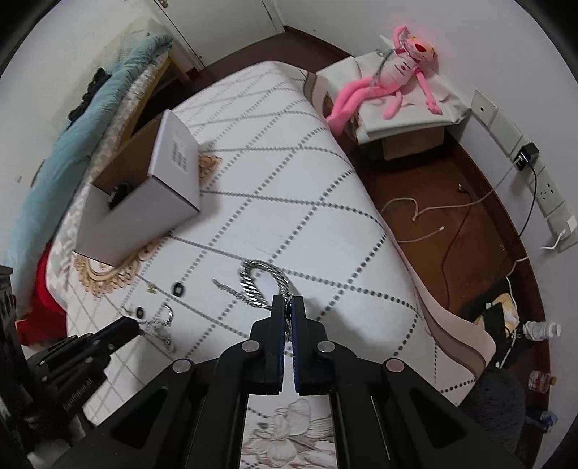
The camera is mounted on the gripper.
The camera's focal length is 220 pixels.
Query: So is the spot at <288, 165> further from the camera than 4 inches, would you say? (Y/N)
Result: Y.
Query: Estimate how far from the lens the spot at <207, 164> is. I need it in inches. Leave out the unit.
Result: 9.3
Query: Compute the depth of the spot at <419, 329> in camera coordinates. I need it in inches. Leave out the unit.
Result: 4.9
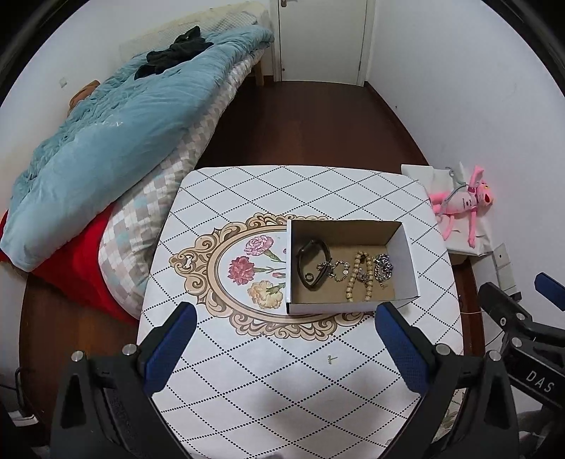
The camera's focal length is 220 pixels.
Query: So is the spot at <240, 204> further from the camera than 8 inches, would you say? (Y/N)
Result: Y.
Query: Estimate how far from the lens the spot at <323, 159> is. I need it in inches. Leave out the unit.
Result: 44.0
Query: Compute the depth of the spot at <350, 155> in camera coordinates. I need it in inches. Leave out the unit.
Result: 44.8
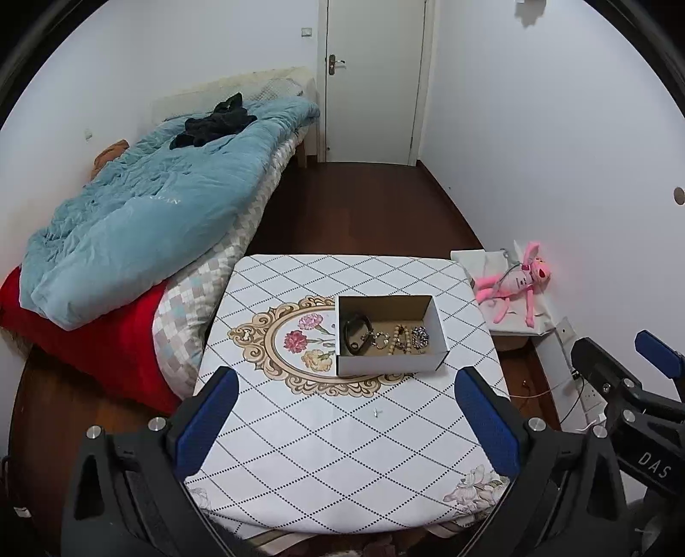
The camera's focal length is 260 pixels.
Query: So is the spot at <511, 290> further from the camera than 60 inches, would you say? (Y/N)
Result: N.
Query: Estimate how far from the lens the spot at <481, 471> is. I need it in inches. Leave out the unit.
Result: 11.9
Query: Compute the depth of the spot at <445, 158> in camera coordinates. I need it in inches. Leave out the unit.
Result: 64.6
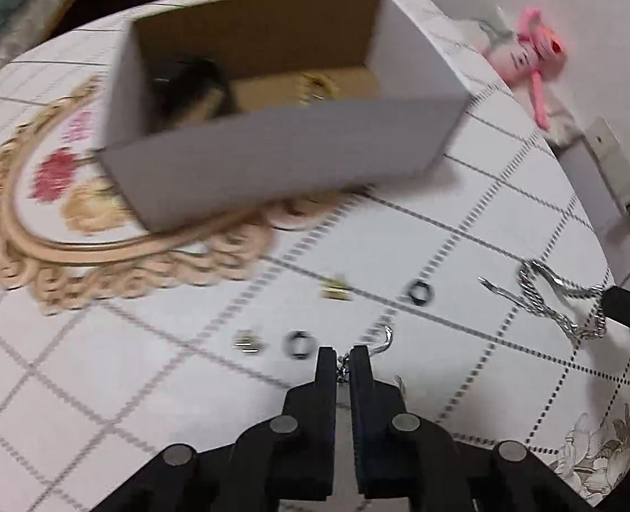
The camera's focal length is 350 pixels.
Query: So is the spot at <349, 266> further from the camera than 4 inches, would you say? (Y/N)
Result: Y.
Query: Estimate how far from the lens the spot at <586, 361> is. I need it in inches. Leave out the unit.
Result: 6.5
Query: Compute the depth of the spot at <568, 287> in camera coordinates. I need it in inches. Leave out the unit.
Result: 7.3
